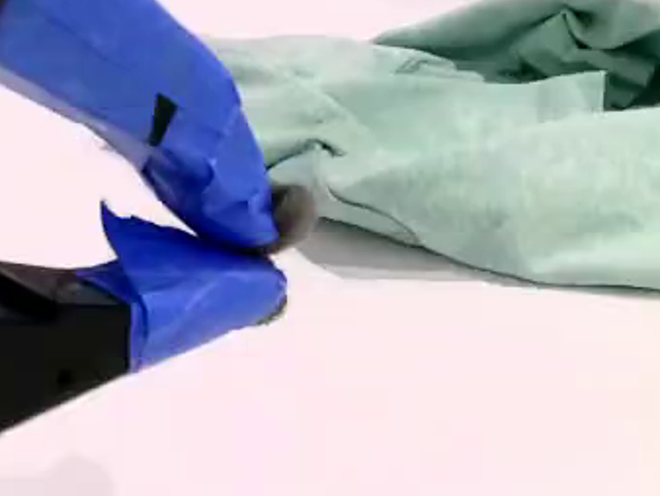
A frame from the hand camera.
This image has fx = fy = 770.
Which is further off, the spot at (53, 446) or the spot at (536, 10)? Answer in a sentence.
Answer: Checking the spot at (53, 446) against the spot at (536, 10), the farther from the camera turns out to be the spot at (536, 10).
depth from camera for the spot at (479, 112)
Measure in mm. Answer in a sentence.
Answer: The distance from the camera to the spot at (479, 112) is 199mm.
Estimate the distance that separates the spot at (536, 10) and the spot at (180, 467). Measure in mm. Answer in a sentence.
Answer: The estimated distance from the spot at (180, 467) to the spot at (536, 10) is 160mm.
